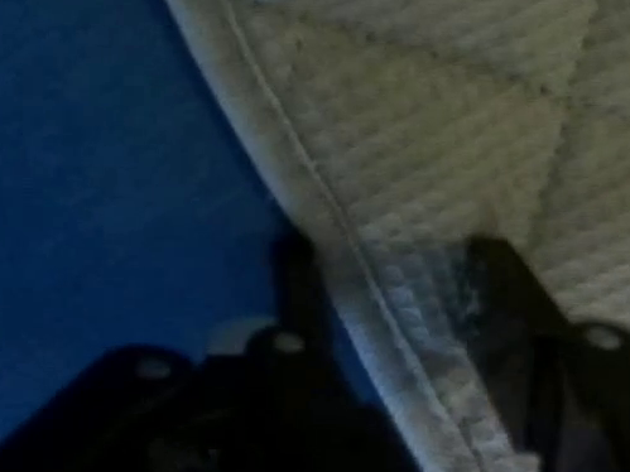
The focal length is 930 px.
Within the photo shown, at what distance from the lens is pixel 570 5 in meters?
0.163

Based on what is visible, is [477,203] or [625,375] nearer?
[625,375]

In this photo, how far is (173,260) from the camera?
163mm

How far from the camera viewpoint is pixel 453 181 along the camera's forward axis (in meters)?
0.165

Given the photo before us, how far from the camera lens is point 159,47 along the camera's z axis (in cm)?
15.2

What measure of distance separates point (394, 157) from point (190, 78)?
0.038 metres

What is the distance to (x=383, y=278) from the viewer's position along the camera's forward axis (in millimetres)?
165

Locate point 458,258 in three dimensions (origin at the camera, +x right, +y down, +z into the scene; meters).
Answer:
(0.025, 0.004, 0.168)

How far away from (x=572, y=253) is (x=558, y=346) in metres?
0.044

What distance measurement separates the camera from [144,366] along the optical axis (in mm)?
118

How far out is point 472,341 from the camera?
0.557 feet

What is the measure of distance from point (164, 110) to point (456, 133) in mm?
51

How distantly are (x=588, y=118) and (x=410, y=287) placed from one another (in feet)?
0.144

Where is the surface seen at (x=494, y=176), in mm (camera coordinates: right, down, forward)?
(31, -11, 167)

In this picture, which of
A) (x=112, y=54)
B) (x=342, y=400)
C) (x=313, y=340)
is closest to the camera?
(x=342, y=400)

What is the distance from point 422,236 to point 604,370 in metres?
0.048

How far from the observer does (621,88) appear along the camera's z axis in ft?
0.557

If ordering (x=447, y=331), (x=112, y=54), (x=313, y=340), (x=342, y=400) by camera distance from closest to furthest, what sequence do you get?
(x=342, y=400) < (x=313, y=340) < (x=112, y=54) < (x=447, y=331)

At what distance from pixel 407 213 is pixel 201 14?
0.162ft

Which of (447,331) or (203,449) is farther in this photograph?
(447,331)

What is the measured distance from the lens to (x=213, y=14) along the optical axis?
0.483 ft

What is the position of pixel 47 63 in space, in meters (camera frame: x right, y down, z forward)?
(-0.044, -0.028, 0.147)
